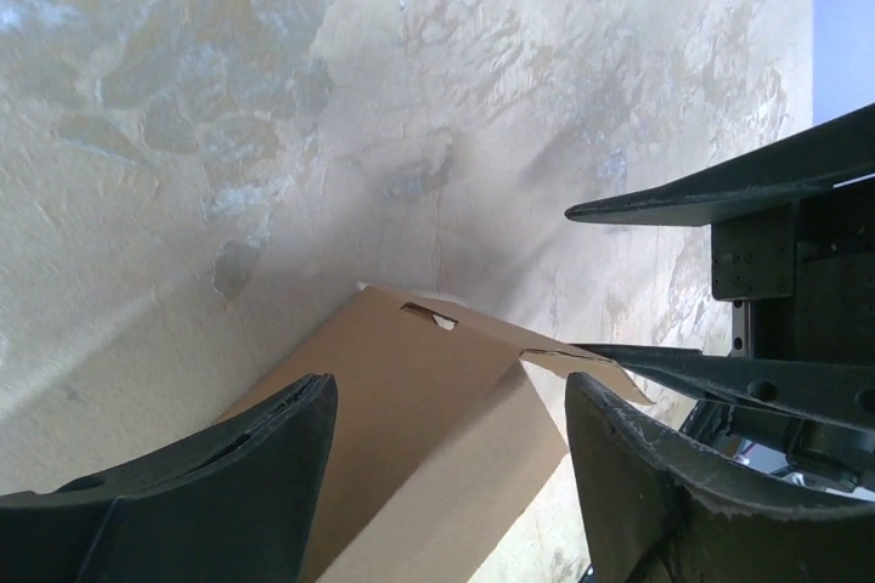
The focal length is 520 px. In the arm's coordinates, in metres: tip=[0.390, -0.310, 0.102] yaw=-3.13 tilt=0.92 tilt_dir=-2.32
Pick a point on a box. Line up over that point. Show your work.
Box: at (447, 443)
Where the gripper would land: (436, 379)
Error right in the picture ≈ -0.009 m (measured parallel to the ground, though from here the point appears right of the landing spot)
Error up in the picture ≈ -0.012 m
Picture right, in the arm's axes = (cos(yaw), sin(yaw)) = (cos(-3.13), sin(-3.13)) = (-1.000, -0.012)
Picture up, in the arm's axes = (-sin(yaw), cos(yaw)) = (0.012, -1.000)
Move = error right × picture right + error up × picture up = -0.009 × (-1.000, -0.012) + (-0.012) × (0.012, -1.000) = (0.009, 0.012) m
Target = tip + move = (0.390, -0.310) + (0.009, 0.012) = (0.399, -0.298) m
Length of the move = √(0.009² + 0.012²) = 0.015 m
Already lined up (within 0.02 m)? 0.015 < 0.02, so yes
